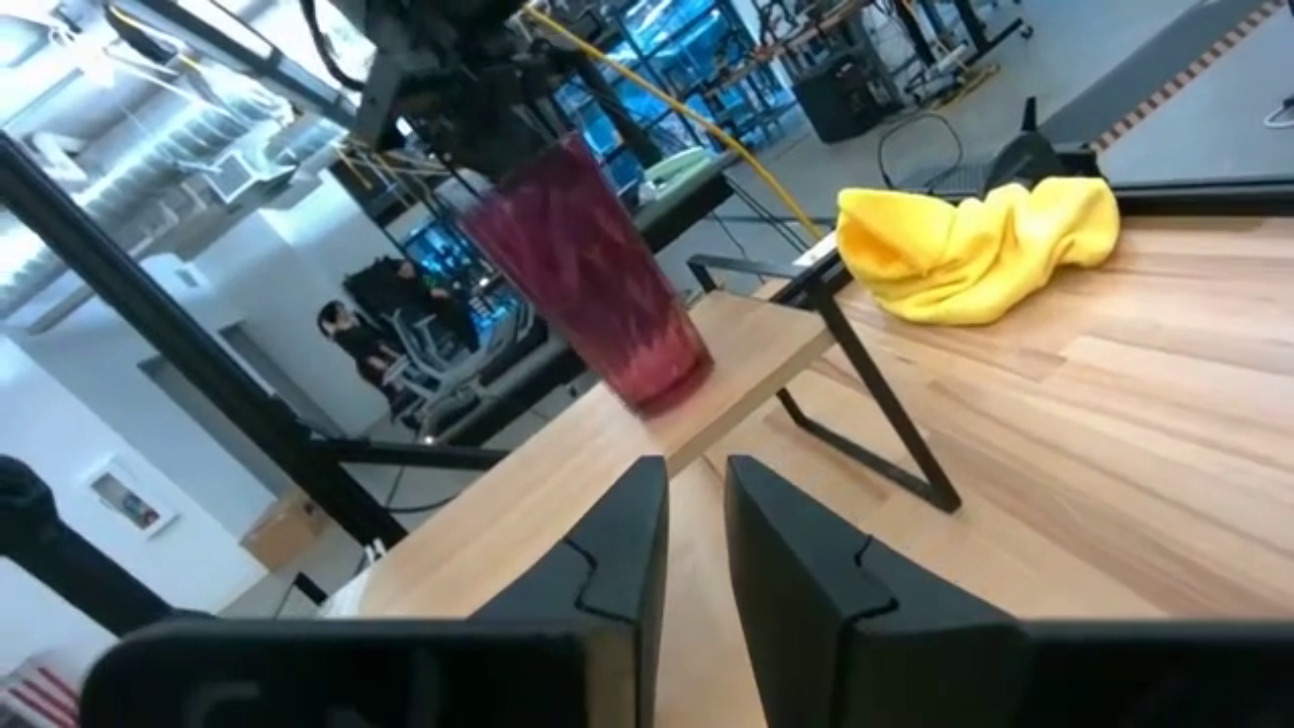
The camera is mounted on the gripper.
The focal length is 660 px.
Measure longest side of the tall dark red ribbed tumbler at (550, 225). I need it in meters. I'd say 0.157 m.
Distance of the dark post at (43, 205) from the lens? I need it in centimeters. 60.1 cm or so.
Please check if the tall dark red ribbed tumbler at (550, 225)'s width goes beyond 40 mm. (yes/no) yes
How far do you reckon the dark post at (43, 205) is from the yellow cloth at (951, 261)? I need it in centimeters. The distance is about 83.9 cm.
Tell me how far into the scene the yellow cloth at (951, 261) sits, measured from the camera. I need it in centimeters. Around 59.5 cm.
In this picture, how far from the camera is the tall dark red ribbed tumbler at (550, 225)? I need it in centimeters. Close to 34.4 cm.
